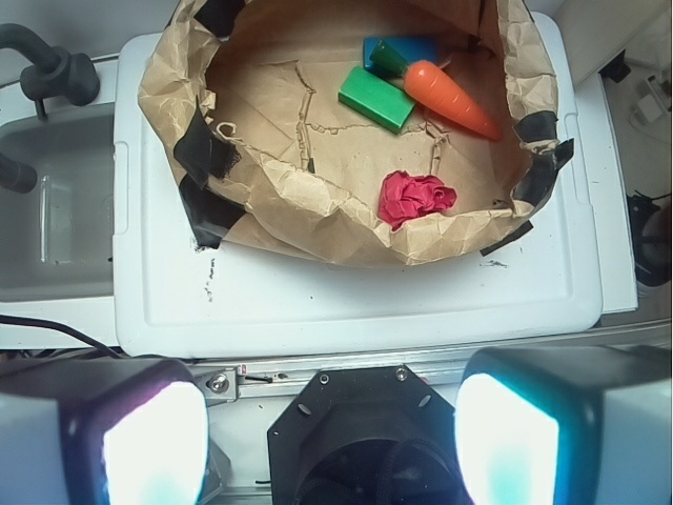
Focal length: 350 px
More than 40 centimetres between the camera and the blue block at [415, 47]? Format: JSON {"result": false}
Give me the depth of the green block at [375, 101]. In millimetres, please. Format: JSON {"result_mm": 289}
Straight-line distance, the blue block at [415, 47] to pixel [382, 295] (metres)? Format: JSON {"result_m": 0.211}
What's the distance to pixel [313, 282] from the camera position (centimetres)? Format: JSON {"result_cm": 29.8}
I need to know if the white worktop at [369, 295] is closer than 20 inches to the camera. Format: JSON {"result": true}
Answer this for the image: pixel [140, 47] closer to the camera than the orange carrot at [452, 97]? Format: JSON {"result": false}
